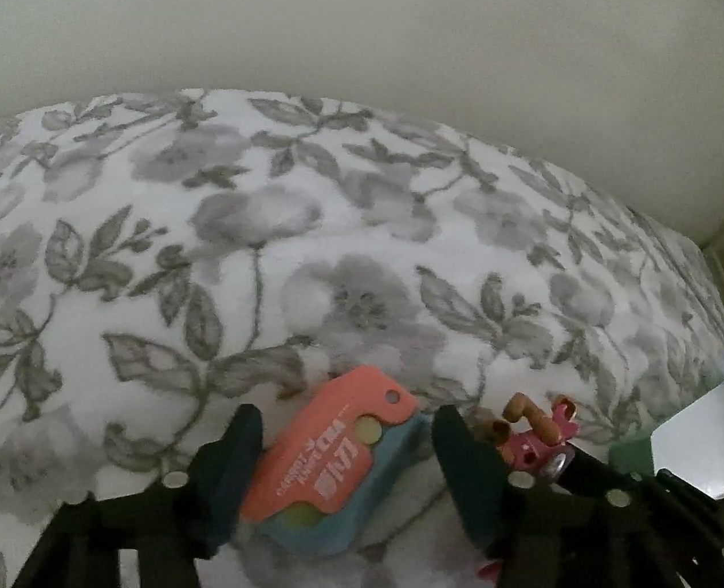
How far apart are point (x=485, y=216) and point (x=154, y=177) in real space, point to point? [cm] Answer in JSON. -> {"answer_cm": 21.1}
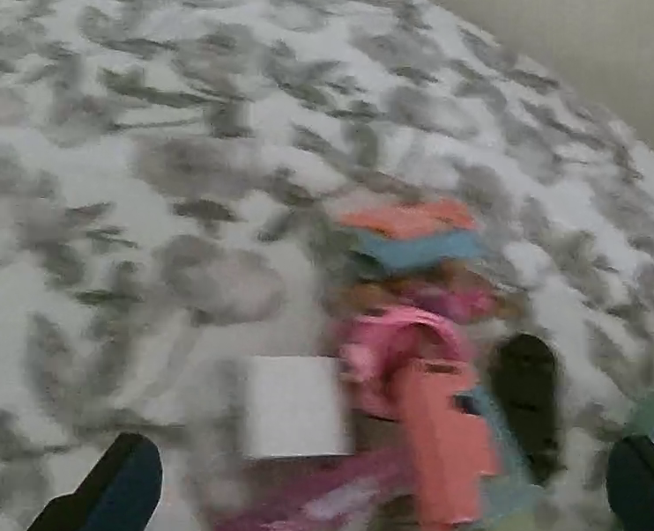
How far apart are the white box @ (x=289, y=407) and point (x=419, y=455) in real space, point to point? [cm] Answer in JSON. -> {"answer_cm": 5.6}
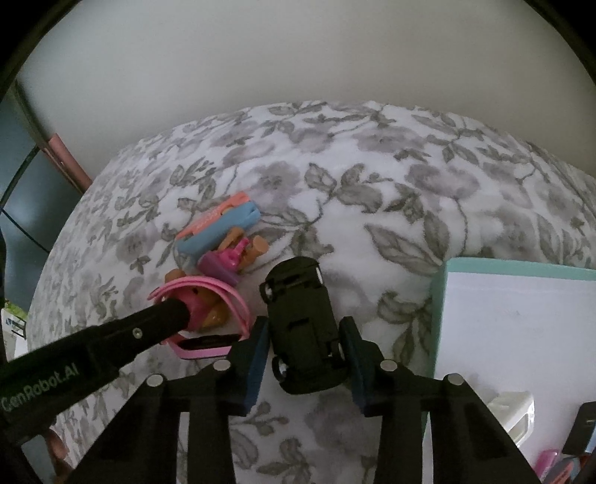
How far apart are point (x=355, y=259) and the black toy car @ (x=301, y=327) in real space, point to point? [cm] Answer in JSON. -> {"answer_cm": 6.3}
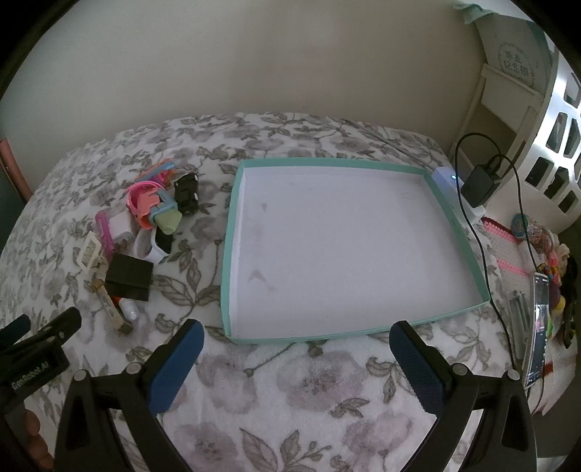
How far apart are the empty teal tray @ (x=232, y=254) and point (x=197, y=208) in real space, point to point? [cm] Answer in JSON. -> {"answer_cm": 9.1}
